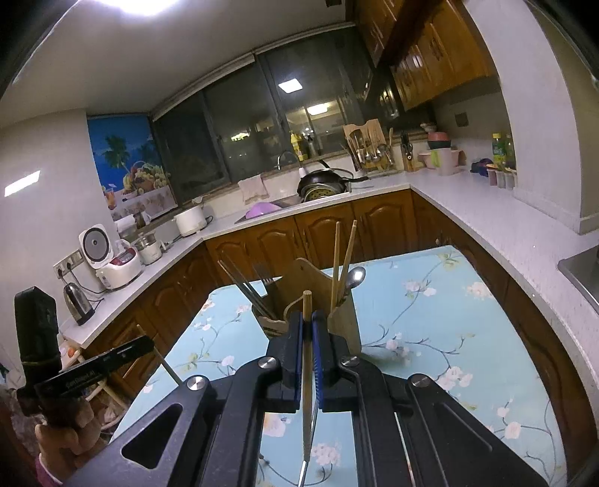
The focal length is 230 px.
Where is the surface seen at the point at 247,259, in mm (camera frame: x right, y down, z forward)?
(-393, 14, 1568)

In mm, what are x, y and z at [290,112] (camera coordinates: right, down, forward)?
(-115, -1232, 1696)

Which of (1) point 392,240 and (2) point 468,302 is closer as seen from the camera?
(2) point 468,302

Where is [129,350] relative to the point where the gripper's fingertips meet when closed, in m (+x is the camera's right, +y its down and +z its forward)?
(-0.171, 0.054, 0.034)

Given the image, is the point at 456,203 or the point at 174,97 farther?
the point at 174,97

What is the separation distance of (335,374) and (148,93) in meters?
2.514

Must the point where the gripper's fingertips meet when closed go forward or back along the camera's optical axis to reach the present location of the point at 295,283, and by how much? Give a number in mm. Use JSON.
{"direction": "forward", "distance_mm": 238}

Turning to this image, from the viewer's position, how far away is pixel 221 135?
6.162 feet

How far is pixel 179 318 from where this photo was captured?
3.966 feet

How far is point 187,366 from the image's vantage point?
1.472 feet

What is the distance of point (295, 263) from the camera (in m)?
0.351

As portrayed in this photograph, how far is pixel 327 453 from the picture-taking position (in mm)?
221

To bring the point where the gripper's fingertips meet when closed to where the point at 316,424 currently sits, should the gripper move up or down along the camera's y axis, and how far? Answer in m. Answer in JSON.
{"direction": "down", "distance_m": 0.202}

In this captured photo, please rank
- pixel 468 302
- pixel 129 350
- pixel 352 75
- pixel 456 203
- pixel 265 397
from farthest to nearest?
pixel 352 75 → pixel 456 203 → pixel 468 302 → pixel 129 350 → pixel 265 397

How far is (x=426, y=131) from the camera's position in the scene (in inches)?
58.00

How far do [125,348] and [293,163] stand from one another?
1768 mm

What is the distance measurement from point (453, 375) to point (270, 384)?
1.056 ft

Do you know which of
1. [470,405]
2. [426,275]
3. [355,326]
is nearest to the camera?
[470,405]

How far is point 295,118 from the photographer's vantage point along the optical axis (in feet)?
5.615

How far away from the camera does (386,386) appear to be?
63 millimetres

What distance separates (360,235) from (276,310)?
41.81 inches

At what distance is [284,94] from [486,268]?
1.954 meters

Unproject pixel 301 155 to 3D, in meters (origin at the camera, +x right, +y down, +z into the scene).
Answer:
(-0.023, -0.790, 1.670)

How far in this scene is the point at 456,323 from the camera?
0.336 metres

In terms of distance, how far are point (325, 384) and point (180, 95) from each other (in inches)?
104.35

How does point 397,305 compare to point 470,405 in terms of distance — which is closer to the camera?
point 470,405

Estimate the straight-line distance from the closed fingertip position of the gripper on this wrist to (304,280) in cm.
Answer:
22.6
